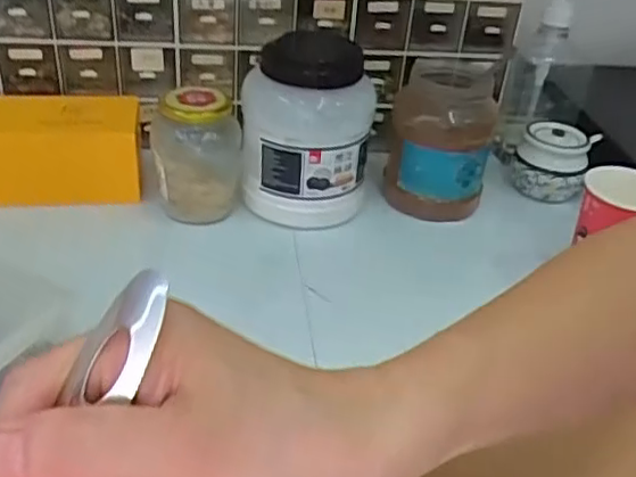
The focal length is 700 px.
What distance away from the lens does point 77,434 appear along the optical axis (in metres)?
0.186

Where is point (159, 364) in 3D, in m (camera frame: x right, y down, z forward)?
(-0.045, 0.036, 0.201)

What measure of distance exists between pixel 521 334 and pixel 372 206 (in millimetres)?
588

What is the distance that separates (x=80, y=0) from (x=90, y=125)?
0.146m

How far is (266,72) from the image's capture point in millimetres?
750

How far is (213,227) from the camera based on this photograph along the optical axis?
826 millimetres

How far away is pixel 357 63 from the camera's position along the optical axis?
2.494 ft

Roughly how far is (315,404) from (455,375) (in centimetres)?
5.5

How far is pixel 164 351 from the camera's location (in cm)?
20.1

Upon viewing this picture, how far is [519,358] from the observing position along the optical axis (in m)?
0.252

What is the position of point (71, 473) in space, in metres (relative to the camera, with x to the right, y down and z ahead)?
(-0.065, 0.062, 0.185)

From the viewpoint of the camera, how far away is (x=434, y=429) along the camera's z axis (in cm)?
23.0

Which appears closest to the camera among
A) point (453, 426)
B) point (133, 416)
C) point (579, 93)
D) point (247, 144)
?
point (133, 416)

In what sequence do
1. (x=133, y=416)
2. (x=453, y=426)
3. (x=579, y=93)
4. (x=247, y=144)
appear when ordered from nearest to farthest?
1. (x=133, y=416)
2. (x=453, y=426)
3. (x=247, y=144)
4. (x=579, y=93)

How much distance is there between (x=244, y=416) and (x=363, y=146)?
0.641 metres

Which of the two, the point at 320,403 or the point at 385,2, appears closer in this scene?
the point at 320,403

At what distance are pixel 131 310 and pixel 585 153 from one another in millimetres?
825

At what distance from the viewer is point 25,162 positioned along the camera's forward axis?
85.4 centimetres

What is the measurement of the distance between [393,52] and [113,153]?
373mm

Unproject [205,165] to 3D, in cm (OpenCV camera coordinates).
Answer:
(-12.8, -8.3, 79.4)

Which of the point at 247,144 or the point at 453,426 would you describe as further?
the point at 247,144

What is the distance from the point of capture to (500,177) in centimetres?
96.1

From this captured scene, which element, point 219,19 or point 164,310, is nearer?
point 164,310
